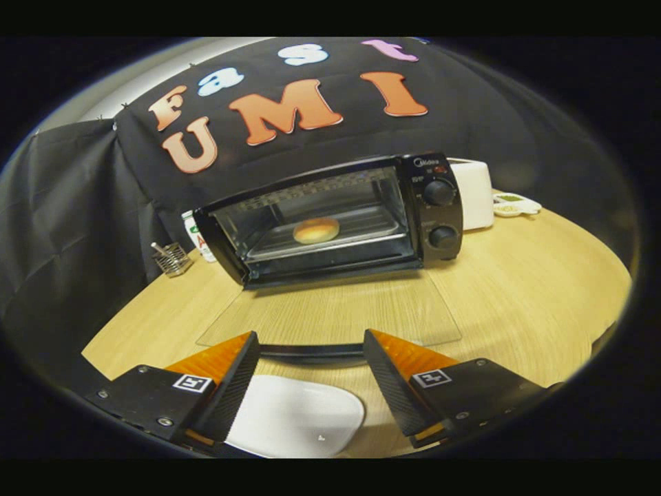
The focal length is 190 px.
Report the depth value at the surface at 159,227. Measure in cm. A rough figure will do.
69 cm

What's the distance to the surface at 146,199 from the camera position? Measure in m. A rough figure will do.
0.60 m

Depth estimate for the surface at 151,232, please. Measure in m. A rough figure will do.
0.65 m

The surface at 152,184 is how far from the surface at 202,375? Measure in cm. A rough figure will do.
108 cm

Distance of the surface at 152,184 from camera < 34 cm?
no

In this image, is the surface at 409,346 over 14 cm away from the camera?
no

